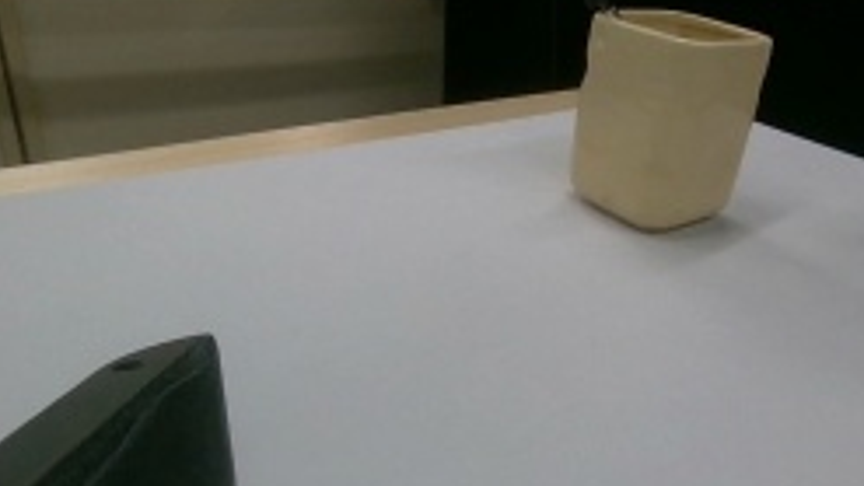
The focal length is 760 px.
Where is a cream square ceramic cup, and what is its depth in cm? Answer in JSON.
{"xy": [676, 64], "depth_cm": 39.0}
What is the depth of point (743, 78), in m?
0.411
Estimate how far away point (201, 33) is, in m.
1.488
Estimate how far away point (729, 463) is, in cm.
27.3
